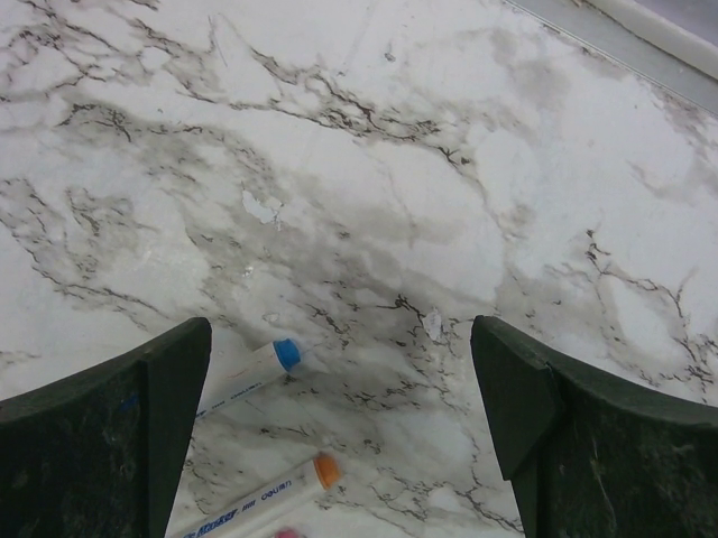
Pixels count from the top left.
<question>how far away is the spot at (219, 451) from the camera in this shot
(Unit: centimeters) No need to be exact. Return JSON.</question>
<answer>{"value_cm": 17}</answer>
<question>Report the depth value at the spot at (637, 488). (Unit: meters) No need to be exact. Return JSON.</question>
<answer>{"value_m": 0.06}</answer>
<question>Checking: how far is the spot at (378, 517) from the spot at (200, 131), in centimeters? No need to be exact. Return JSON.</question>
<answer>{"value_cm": 17}</answer>
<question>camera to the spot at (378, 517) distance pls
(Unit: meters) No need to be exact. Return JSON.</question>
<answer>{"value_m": 0.18}</answer>
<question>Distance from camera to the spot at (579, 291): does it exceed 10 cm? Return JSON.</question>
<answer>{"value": true}</answer>
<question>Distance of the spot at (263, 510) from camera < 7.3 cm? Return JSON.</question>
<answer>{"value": false}</answer>
